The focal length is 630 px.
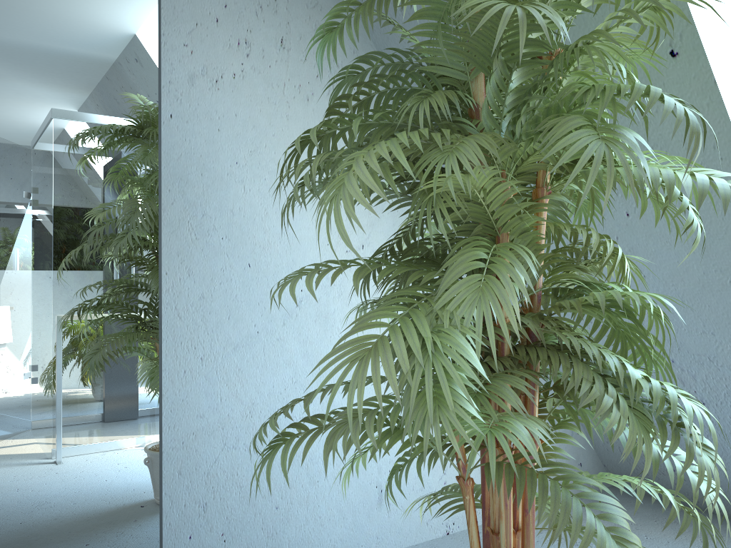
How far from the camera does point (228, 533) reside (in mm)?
2039

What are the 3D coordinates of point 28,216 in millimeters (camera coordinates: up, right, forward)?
(160, -937, 1758)

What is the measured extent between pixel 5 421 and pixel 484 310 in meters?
1.42

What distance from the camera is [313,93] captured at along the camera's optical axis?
2258 millimetres

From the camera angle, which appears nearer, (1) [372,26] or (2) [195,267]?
(1) [372,26]

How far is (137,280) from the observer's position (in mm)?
1916

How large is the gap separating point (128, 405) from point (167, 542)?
1.44 feet

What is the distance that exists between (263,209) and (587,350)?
132cm

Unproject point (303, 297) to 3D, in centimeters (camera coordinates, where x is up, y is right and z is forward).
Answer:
(-8, -22, 221)

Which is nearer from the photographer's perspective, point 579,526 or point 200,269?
point 579,526

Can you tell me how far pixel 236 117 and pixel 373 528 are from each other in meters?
1.56

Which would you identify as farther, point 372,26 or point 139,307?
point 139,307

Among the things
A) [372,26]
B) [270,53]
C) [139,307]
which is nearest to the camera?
[372,26]

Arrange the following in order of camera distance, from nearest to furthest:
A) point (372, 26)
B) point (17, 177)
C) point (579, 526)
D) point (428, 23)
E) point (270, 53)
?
point (579, 526)
point (428, 23)
point (372, 26)
point (17, 177)
point (270, 53)

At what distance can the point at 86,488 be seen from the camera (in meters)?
1.82

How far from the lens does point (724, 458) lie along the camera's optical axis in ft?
8.19

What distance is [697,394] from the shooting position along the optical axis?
2381 mm

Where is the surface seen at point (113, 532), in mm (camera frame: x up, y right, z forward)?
(-761, -740, 1862)

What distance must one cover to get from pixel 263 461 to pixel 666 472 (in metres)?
2.28

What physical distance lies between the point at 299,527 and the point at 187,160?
50.8 inches

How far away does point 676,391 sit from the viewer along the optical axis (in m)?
1.07

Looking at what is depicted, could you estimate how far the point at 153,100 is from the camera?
77.1 inches

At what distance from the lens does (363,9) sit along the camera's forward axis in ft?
4.68
